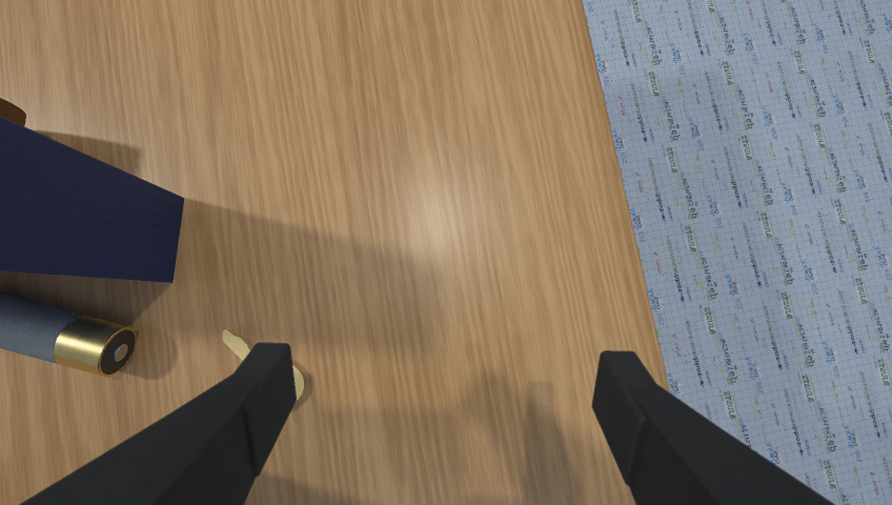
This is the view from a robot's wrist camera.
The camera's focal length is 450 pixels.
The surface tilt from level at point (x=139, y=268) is 90 deg.
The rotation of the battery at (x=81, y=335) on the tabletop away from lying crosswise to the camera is 16 deg.
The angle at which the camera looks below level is 83 deg.
